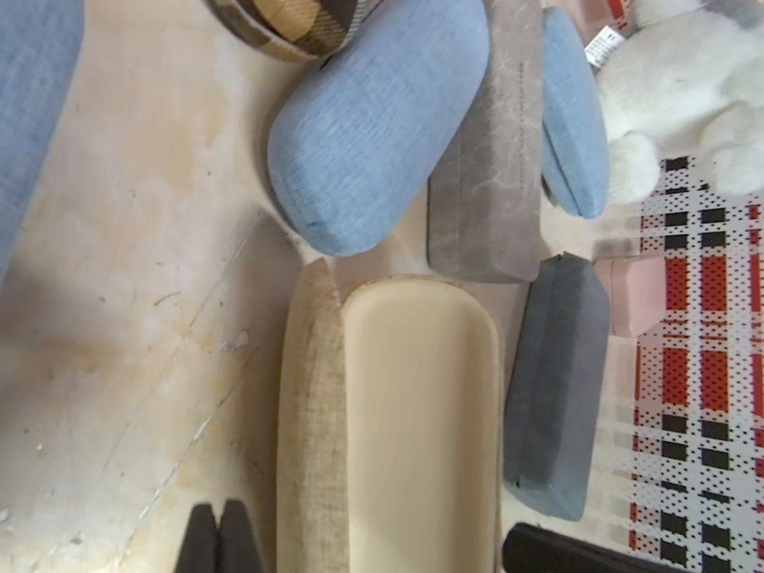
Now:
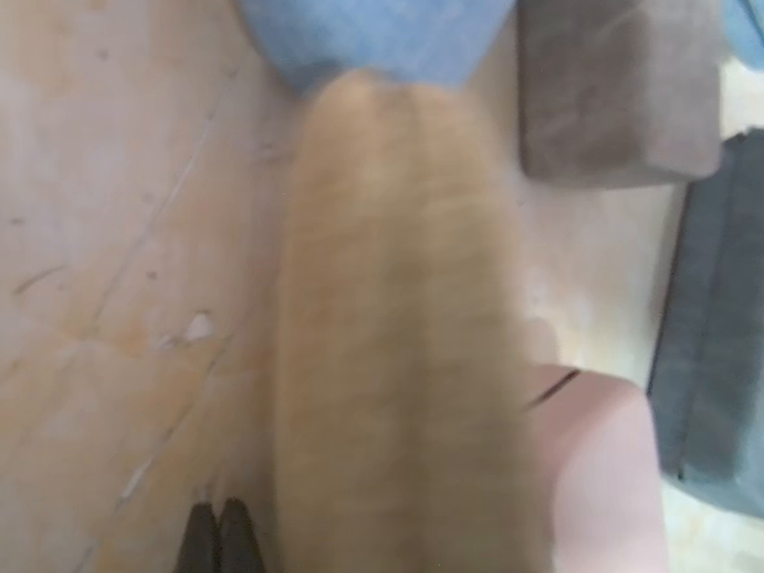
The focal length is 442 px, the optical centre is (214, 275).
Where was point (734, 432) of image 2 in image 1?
[549, 453]
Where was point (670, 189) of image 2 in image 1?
[517, 287]
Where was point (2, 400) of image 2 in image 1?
[140, 368]
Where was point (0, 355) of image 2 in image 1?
[143, 340]
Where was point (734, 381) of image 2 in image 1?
[550, 419]
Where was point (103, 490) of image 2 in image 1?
[183, 433]
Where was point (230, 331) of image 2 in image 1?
[258, 344]
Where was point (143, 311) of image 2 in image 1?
[214, 325]
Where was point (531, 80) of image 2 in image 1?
[434, 207]
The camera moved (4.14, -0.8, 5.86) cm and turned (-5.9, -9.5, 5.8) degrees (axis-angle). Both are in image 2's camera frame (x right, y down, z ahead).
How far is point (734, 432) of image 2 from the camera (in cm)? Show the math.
Same point in image 1: (549, 453)
Lens distortion: small, but non-square pixels can throw off triangulation
Depth ≈ 18.1 cm
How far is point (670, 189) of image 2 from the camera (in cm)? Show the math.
Same point in image 1: (517, 287)
Lens distortion: small
Without the rotation = (517, 287) rotated by (5.9, 9.5, -5.8) degrees = (639, 200)
Disparity in x = 639 - 670 = -31 px
Pixels from centre = 639 - 214 = 425 px
Depth = (focal length × move right - pixels from centre × move ahead) / disparity = (442 × 4.14 - 425 × 5.86) / (-31) = (1829.88 - 2490.5) / (-31) = -660.62 / (-31) = 21.3 cm
